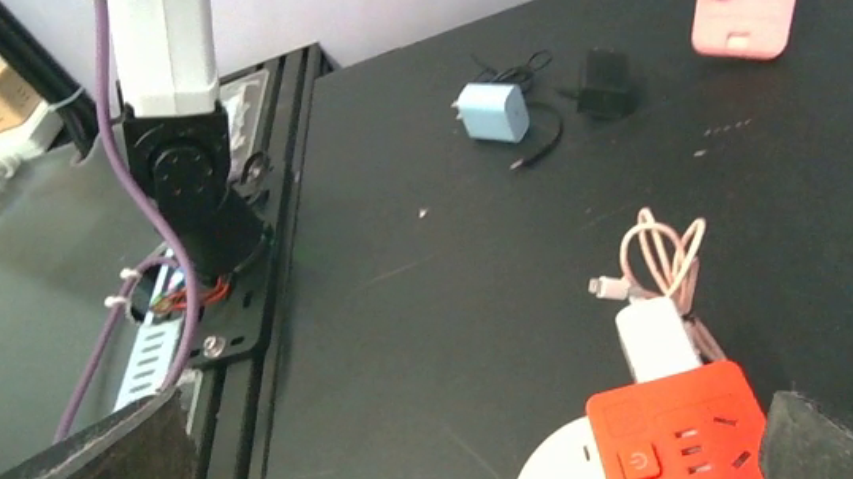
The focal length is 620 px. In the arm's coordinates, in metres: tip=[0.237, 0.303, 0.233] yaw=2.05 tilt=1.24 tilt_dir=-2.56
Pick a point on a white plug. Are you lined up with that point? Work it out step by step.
White plug: pixel (652, 340)
Spot straight below the gripper: below the image
Error right in the image ≈ 0.034 m
Error up in the image ≈ 0.102 m
Image right, in the arm's axes = (cos(yaw), sin(yaw)) = (cos(2.05), sin(2.05)) = (-0.461, 0.887)
Image up, in the arm's axes = (-sin(yaw), cos(yaw)) = (-0.887, -0.461)
Move = error right · image right + error up · image up = 0.034 · (-0.461, 0.887) + 0.102 · (-0.887, -0.461) = (-0.106, -0.017) m
Target = tip + move = (0.237, 0.303) + (-0.106, -0.017) = (0.131, 0.286) m
Length of the move = √((-0.106)² + (-0.017)²) = 0.107 m
Lined up (within 0.02 m)? 0.107 ≥ 0.02, so no
